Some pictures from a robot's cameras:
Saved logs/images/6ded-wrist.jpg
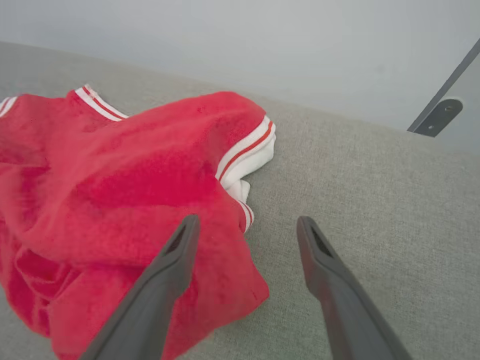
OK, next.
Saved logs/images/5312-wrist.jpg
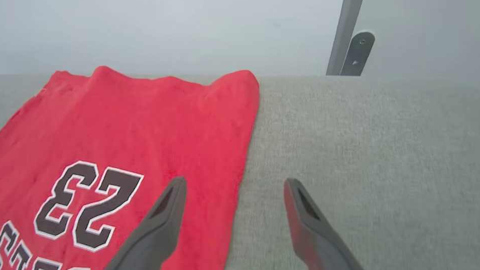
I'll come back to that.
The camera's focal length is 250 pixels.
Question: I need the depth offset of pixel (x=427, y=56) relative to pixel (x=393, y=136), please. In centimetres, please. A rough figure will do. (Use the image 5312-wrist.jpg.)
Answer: 27 cm behind.

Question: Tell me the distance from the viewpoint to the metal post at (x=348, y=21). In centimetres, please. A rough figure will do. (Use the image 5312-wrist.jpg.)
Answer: About 43 cm.

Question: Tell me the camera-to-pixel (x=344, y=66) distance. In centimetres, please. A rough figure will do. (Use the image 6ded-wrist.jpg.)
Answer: I'd estimate 41 cm.

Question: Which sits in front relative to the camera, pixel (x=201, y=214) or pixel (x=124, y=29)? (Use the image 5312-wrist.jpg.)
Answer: Pixel (x=201, y=214) is nearer the lens.

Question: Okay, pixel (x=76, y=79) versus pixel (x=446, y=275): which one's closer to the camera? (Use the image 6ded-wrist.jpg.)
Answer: It looks like pixel (x=446, y=275) is nearer.

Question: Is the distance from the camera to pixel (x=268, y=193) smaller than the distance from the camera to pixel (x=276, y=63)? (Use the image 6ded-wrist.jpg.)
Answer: yes

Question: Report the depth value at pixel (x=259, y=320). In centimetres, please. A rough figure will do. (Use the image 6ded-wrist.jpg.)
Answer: It's roughly 18 cm from the lens.

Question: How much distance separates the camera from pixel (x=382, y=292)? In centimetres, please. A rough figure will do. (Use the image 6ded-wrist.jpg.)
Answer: 20 cm or so.

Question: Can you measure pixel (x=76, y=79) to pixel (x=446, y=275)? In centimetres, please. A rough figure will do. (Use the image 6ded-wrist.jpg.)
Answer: Estimated: 47 cm.

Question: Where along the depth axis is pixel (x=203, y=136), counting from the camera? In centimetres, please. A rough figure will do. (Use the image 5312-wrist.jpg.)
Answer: Approximately 28 cm.

